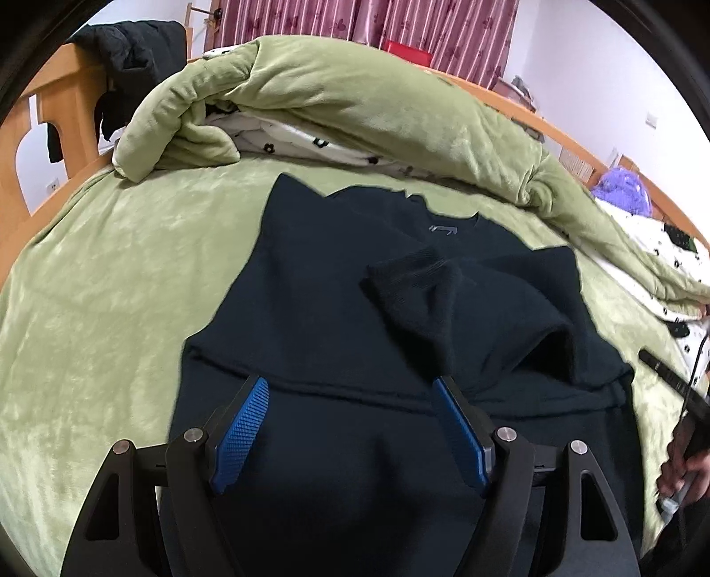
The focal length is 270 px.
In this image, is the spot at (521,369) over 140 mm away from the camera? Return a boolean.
True
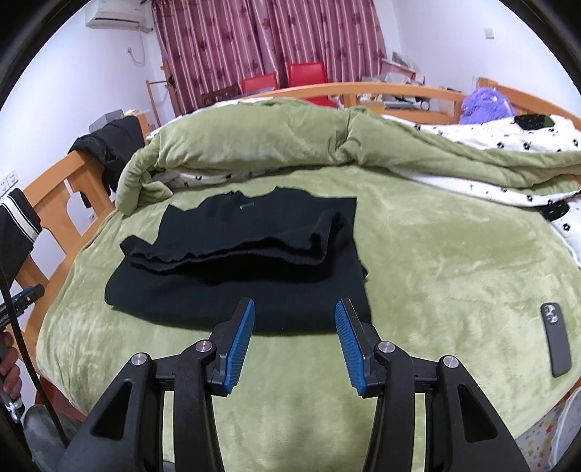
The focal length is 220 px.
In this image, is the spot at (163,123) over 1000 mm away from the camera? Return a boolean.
True
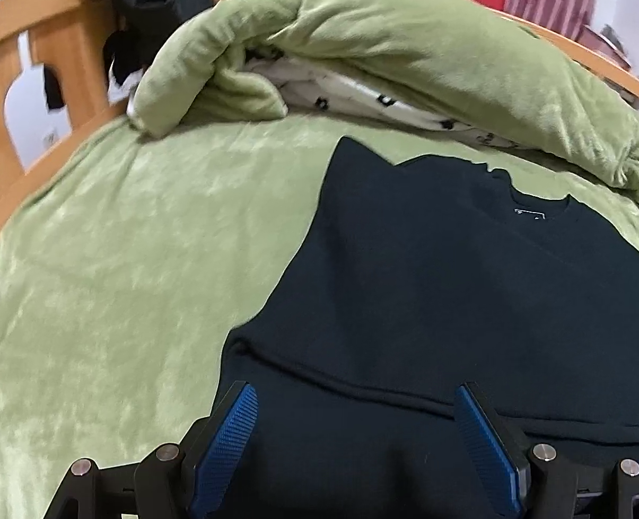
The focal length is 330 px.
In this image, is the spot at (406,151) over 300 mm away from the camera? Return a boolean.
True
